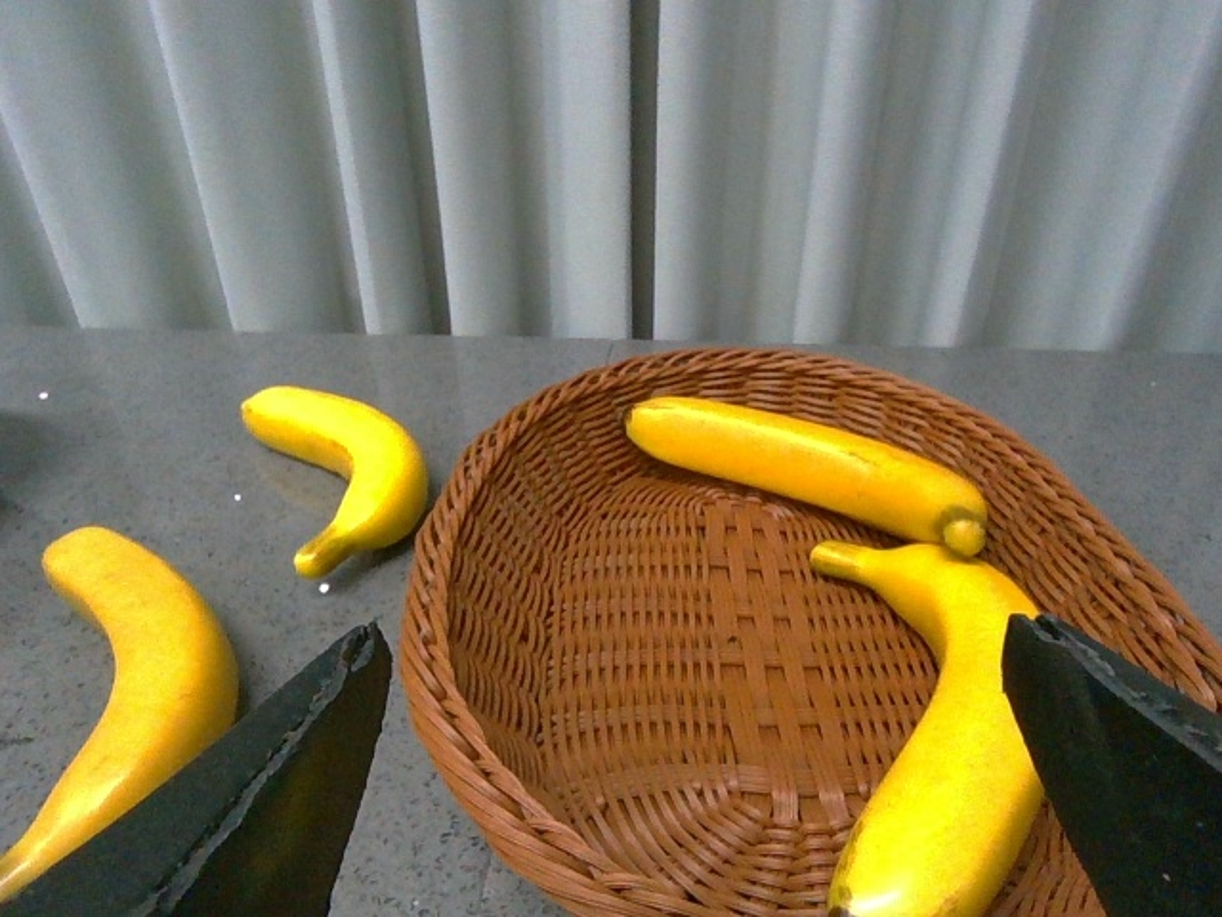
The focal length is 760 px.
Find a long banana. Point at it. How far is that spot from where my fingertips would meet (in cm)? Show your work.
Where the fingertips would meet: at (671, 638), depth ≈ 10.0 cm
Long banana: at (846, 472), depth ≈ 35.1 cm
Ahead = object depth - fingertip depth = 35.1 - 10.0 = 25.1 cm
Right of the fingertips ≈ 10.0 cm
Down from the fingertips ≈ -2.0 cm
Straight-line distance = sqrt(ahead^2 + right^2 + down^2) = sqrt(25.1^2 + 10.0^2 + (-2.0)^2) = 27.1 cm
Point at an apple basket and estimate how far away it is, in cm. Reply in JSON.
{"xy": [663, 715], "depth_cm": 27.4}
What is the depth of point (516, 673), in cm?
27.6
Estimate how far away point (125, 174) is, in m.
0.612
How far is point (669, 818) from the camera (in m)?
0.239
